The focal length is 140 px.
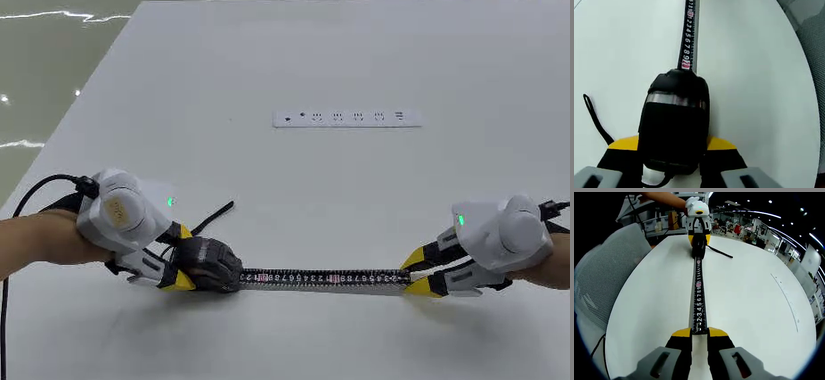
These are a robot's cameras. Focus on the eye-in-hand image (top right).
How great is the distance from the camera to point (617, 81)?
0.604ft

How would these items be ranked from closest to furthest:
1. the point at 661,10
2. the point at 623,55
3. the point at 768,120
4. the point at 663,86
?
1. the point at 663,86
2. the point at 768,120
3. the point at 623,55
4. the point at 661,10

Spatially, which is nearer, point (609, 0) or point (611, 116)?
point (611, 116)

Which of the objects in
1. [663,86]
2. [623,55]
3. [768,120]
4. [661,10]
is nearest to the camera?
[663,86]

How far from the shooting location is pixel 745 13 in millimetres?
249

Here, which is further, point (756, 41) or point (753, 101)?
point (756, 41)

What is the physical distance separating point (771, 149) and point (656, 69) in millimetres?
193

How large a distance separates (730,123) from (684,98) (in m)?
0.100

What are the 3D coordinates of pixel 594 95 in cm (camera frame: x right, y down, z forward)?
(-15.8, 0.7, 17.3)

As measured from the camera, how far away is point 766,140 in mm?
165

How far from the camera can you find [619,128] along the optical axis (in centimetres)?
16.1

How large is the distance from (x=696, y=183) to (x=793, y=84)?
0.200 metres

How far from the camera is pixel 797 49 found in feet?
0.730

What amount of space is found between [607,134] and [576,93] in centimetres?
10.0

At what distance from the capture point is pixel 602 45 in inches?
8.21

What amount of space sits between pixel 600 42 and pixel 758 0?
1.226ft

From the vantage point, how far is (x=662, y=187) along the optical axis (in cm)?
13.7

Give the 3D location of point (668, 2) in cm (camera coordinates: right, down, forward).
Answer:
(-6.1, -19.7, 25.6)

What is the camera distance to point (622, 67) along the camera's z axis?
0.193 metres

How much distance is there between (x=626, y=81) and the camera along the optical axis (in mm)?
185

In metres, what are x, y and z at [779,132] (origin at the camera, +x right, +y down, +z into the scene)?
(0.110, 0.055, 0.168)

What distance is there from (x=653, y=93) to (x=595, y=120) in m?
0.134

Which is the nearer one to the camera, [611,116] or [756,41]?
[611,116]
